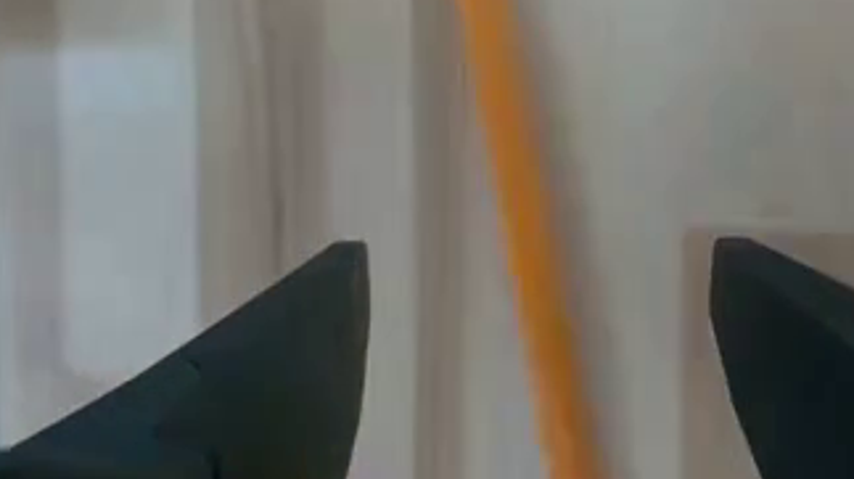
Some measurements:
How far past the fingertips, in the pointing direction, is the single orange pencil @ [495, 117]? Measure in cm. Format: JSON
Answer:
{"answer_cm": 2.7}
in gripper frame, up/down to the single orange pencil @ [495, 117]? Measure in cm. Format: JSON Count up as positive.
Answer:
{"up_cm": 1.0}
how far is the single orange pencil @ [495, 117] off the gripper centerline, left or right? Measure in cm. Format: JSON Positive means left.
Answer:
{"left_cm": 0.5}
